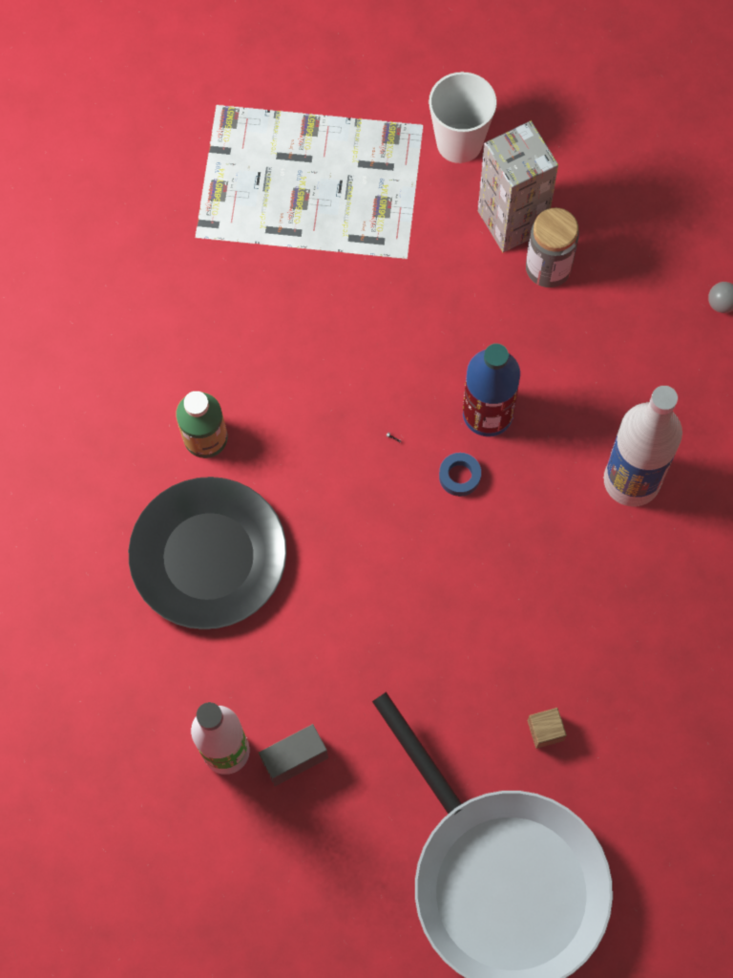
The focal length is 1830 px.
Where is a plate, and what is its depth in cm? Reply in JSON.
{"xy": [207, 552], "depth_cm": 240.6}
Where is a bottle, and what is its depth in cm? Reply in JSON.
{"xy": [491, 391], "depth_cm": 231.2}
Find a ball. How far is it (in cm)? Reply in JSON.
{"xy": [722, 297], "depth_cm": 247.2}
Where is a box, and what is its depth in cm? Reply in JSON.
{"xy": [515, 184], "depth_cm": 235.8}
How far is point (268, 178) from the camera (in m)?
2.581
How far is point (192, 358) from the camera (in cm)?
249.7
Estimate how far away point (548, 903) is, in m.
2.259
